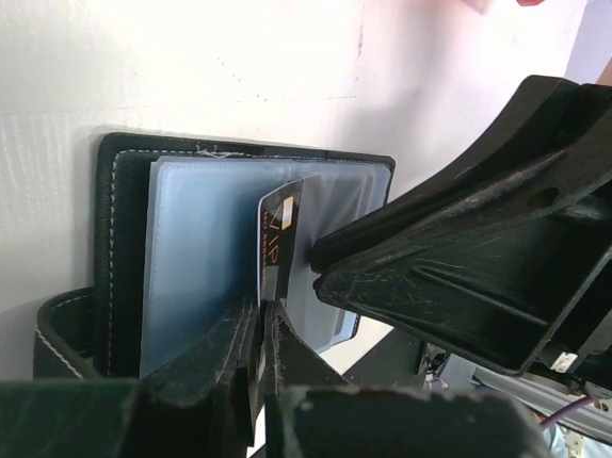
lateral move to align with the black VIP card at (276, 243):
Right 0.2 inches
axial distance tip to the black VIP card at (276, 243):
0.7 inches
